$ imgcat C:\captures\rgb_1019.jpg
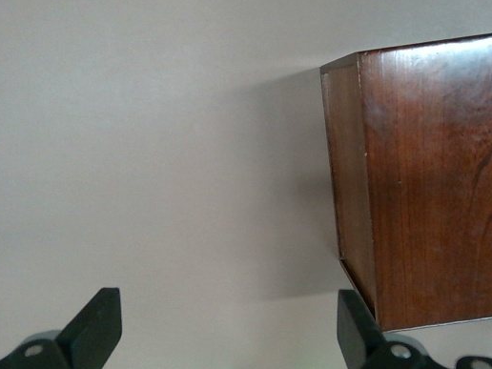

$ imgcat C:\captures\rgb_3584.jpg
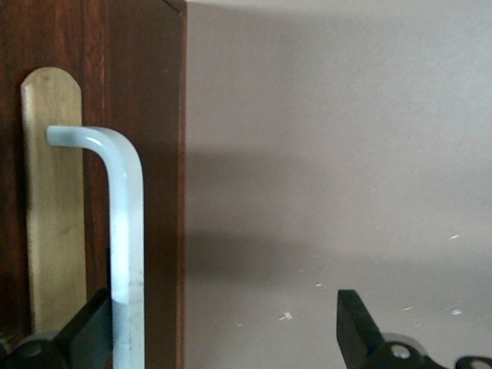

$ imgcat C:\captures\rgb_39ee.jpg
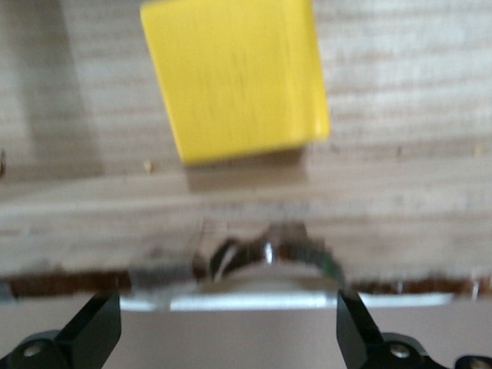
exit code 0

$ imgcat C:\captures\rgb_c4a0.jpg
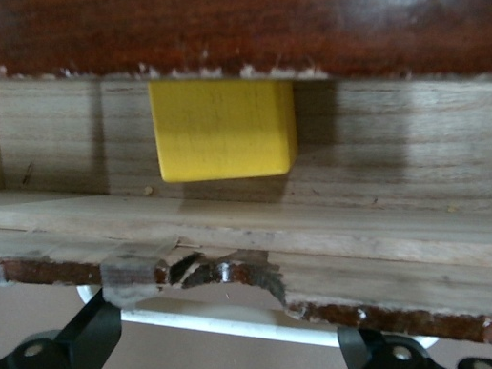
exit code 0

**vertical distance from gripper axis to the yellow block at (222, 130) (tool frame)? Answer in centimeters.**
up 7.9

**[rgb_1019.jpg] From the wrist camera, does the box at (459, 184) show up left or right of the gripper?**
right

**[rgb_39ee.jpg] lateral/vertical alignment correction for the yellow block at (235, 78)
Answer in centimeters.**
right 0.4, up 9.9

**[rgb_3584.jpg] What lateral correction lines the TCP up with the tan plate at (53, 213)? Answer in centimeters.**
left 6.5

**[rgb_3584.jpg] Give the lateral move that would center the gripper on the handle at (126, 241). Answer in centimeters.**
left 3.2

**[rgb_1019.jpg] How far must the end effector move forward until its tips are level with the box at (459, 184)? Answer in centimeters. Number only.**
26.6

